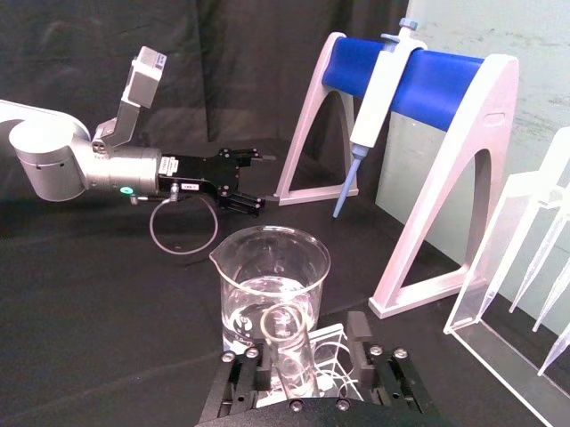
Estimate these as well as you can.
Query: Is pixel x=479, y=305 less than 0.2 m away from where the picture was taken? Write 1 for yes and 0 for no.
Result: 0
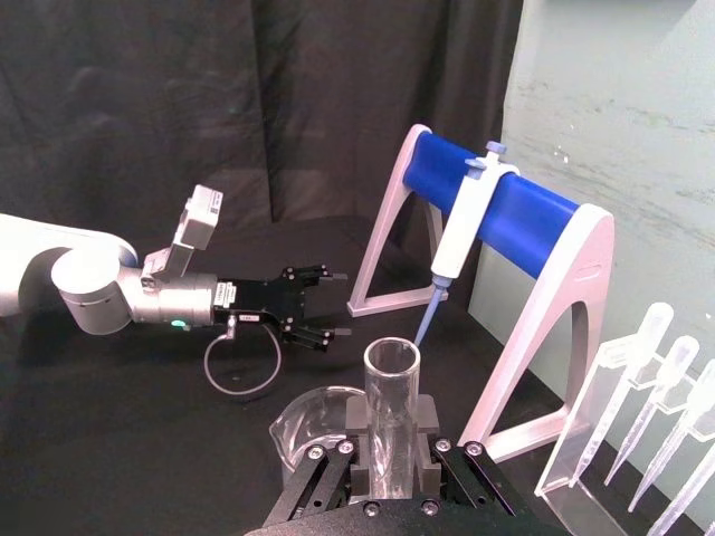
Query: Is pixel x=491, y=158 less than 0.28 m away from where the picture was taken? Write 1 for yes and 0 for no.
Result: 0
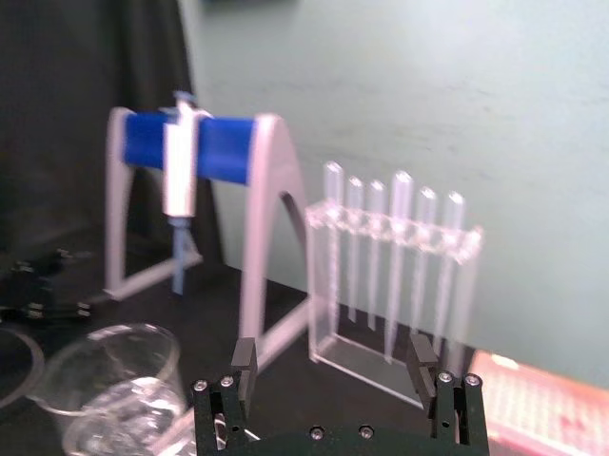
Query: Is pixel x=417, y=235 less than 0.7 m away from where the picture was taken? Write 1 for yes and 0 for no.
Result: 1
